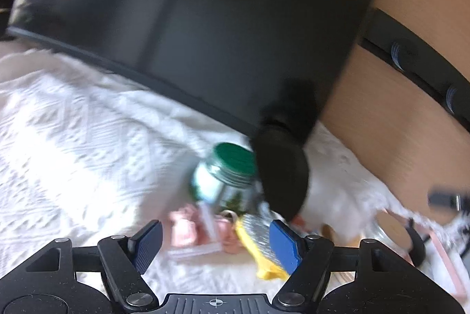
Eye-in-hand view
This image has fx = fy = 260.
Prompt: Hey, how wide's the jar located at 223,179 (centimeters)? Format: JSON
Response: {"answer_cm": 7.6}

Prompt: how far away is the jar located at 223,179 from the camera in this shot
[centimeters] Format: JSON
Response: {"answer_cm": 29.3}

